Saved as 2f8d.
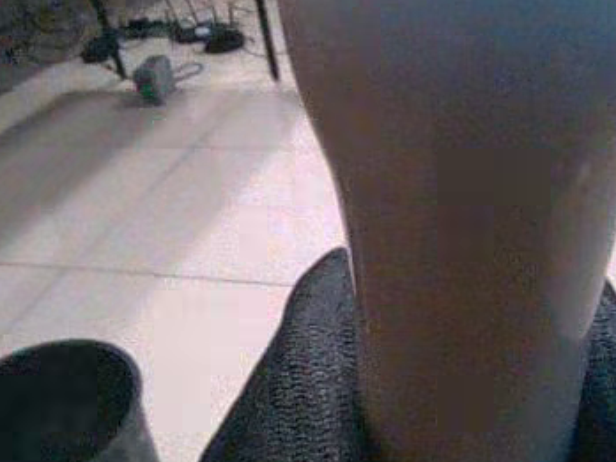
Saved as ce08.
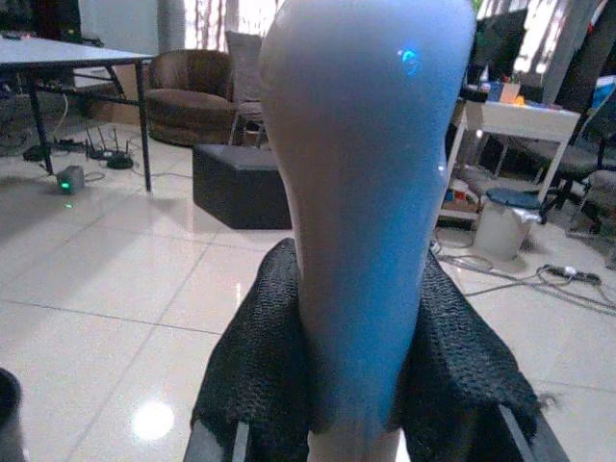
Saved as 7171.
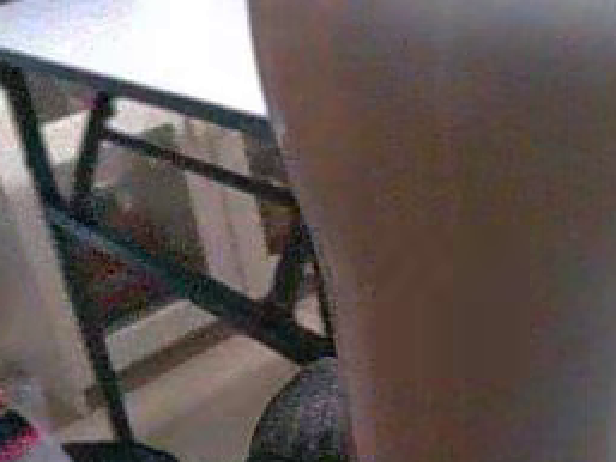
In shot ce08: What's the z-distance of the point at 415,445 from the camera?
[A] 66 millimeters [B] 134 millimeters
[A]

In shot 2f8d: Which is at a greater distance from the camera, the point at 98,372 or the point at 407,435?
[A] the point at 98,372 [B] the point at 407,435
[A]

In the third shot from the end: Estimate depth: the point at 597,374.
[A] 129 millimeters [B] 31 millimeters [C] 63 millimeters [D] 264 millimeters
[C]

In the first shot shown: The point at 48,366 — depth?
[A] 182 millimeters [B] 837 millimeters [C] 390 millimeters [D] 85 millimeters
[B]

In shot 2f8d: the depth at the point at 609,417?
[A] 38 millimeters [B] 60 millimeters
[B]

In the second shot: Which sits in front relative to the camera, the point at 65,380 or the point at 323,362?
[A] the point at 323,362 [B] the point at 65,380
[A]

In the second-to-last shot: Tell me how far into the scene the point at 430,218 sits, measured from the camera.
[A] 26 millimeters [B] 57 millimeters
[B]

